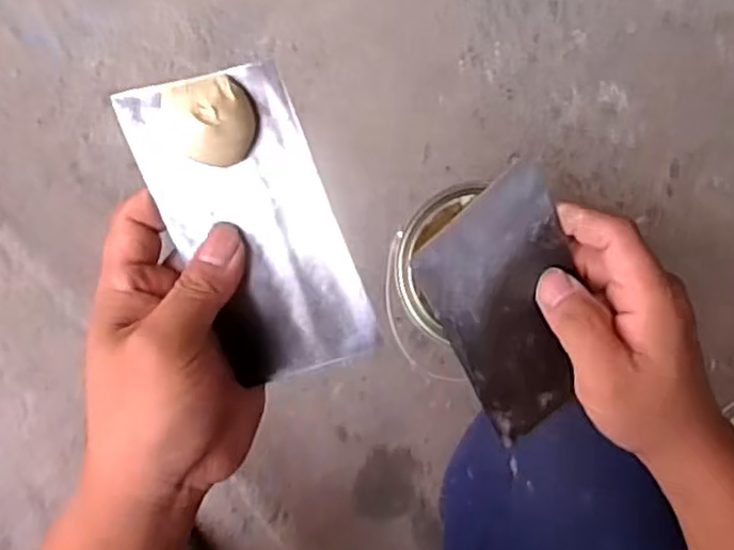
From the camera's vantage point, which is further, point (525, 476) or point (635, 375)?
point (525, 476)

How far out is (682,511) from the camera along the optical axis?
0.356 meters

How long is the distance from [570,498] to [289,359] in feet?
0.800

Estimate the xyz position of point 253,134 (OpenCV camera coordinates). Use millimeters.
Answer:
(-47, -58, 306)

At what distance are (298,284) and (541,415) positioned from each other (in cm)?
14.8

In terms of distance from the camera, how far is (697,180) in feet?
2.689

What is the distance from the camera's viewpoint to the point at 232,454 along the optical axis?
0.328 m

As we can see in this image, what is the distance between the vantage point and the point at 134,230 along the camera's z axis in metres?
0.325

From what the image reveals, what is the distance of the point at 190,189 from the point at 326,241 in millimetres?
64

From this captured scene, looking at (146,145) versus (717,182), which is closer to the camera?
(146,145)

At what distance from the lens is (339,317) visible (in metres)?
0.319

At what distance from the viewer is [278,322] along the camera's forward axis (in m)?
0.330

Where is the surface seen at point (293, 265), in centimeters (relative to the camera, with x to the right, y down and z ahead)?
(-3.1, -0.4, 31.9)

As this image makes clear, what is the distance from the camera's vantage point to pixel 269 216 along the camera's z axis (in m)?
0.316

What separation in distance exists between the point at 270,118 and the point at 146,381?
4.57 inches

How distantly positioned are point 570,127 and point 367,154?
0.783 feet

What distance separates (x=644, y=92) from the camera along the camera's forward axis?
84.0 cm

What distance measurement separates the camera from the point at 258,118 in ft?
1.004

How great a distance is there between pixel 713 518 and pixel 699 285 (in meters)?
0.541

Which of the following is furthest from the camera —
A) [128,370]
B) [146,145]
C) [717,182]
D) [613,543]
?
[717,182]

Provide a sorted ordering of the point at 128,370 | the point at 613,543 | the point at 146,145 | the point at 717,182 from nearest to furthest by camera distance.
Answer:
the point at 128,370 < the point at 146,145 < the point at 613,543 < the point at 717,182

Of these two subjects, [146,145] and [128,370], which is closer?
[128,370]

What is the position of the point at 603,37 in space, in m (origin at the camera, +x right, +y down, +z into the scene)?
(0.278, -0.280, 0.850)
